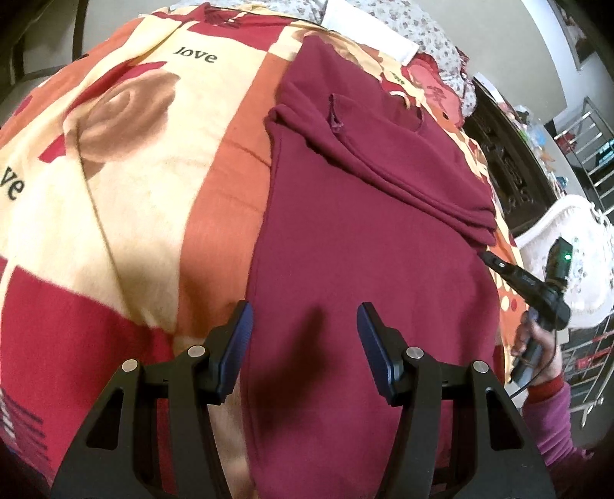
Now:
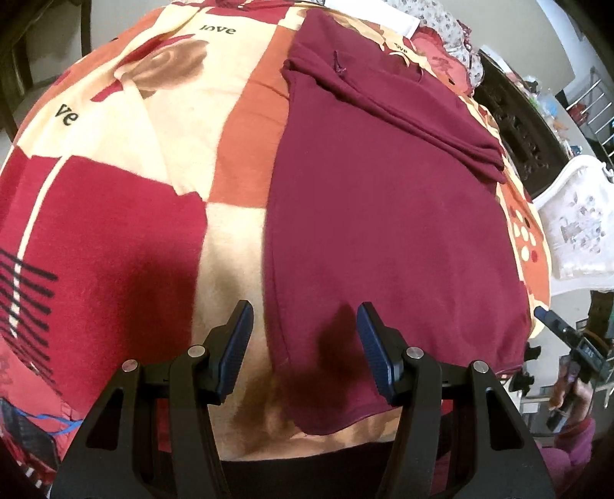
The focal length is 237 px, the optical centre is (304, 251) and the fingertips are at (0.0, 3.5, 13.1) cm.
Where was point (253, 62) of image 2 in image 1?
[231, 109]
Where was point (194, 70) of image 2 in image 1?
[155, 125]
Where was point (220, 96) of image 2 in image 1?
[185, 169]
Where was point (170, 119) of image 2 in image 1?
[120, 212]
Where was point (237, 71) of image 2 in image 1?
[209, 125]
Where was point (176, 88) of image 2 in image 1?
[130, 157]
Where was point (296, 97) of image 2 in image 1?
[281, 167]
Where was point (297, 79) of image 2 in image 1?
[283, 138]
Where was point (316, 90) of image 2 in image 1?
[306, 157]
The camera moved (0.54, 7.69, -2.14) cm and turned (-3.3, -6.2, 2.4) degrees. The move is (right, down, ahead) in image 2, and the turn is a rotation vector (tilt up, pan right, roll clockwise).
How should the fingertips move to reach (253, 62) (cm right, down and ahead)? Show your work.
Match in image 1: (231, 109)
Lens distortion: too large to triangulate
Depth by eye: about 19.9 cm
Right of the camera: about -5.7 cm
Down from the camera: about -21.1 cm
From the fingertips = (right, down, depth) - fingertips = (-5.7, -21.1, 19.9) - (0.0, 3.5, 13.1) = (-5.7, -24.6, 6.8) cm
Between the fingers? no
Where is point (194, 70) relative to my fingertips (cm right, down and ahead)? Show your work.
Match in image 1: (155, 125)
Lens distortion: too large to triangulate
Depth by eye: about 16.1 cm
Right of the camera: about -10.6 cm
Down from the camera: about -17.5 cm
From the fingertips = (right, down, depth) - fingertips = (-10.6, -17.5, 16.1) - (0.0, 3.5, 13.1) = (-10.6, -21.0, 3.0) cm
Between the fingers? no
